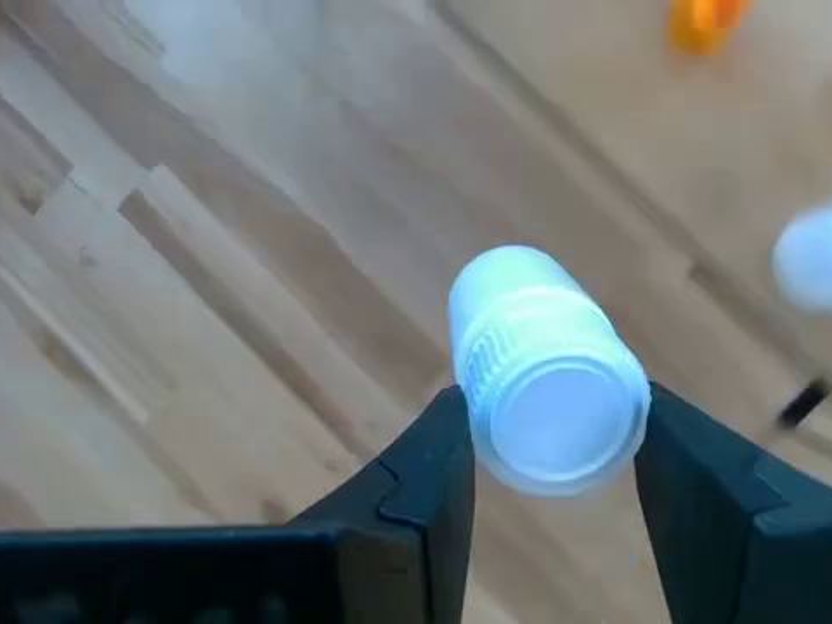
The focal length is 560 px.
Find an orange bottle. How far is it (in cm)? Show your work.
Position in the image: (695, 26)
Endpoints: (669, 26), (734, 26)
Apparent size = 734 - 669 = 65 px
Actual size ≈ 2.1 cm
Distance from the camera = focal length · actual size / apparent size = 560 · 2.1 / 65 = 18.1 cm
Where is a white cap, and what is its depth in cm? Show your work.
Position in the image: (550, 373)
Endpoints: (463, 390), (627, 346)
Apparent size = √((627 - 463)² + (390 - 346)²) = 170 px
Actual size ≈ 3.0 cm
Distance from the camera = focal length · actual size / apparent size = 560 · 3.0 / 170 = 9.9 cm
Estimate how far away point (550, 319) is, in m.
0.100
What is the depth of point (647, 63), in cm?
19.6
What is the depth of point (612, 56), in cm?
19.6
